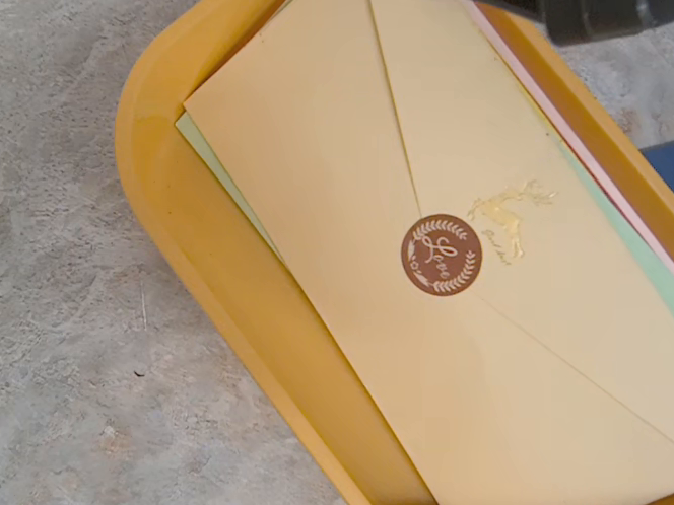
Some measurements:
The distance from the camera to pixel 254,433 is 11.1 in.
The image puts pixel 291,149 at a depth of 10.9 in.
Relative to the camera, the pale yellow paper envelope near 498,333 sits at a depth of 10.8 in.
The distance from the camera to pixel 115,53 is 11.3 in.
Pixel 470,268 has a depth from the camera of 10.6 in.
